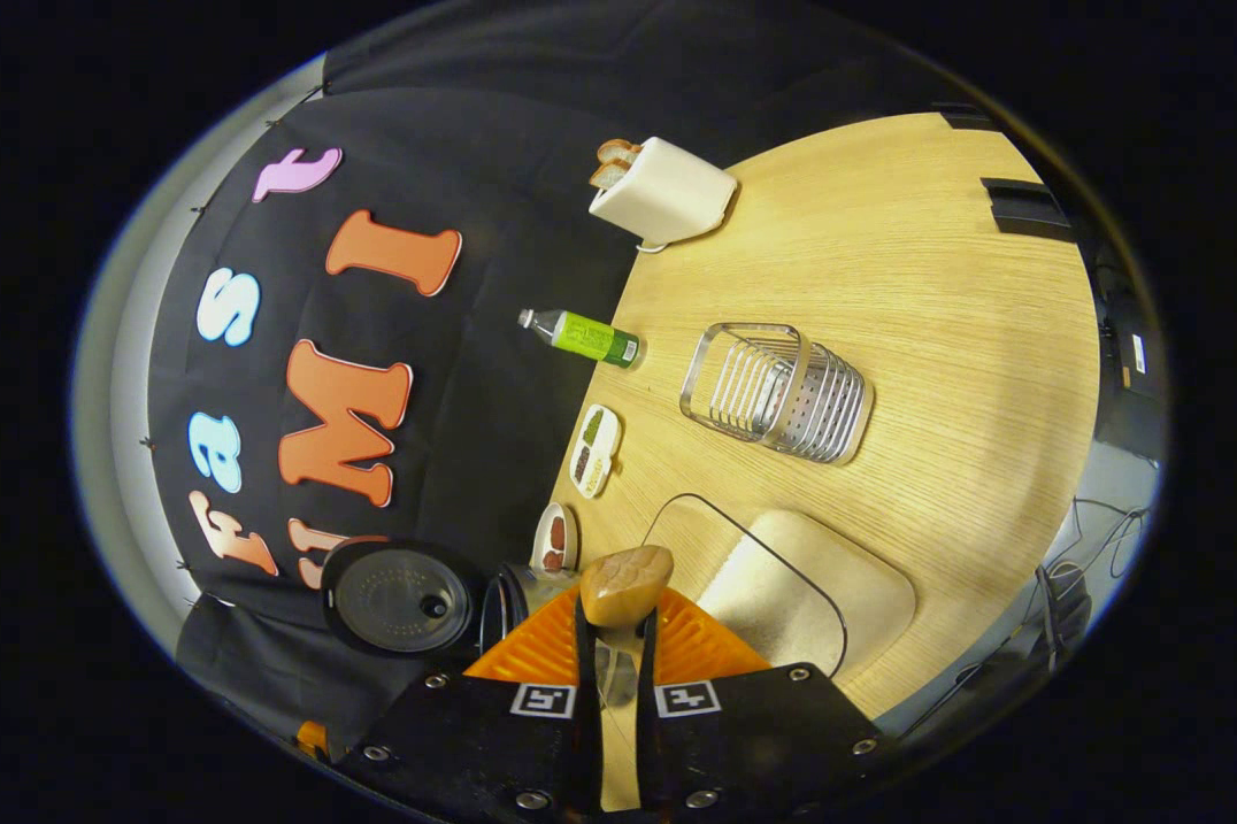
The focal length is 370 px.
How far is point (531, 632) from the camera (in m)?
0.098
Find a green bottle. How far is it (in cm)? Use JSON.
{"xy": [585, 337], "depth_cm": 53.5}
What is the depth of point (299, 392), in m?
0.595
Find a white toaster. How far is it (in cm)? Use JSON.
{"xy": [666, 190], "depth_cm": 38.0}
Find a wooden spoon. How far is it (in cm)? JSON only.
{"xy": [625, 584], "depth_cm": 10.7}
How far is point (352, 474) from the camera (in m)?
0.692
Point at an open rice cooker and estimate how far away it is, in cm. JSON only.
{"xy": [516, 592], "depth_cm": 35.2}
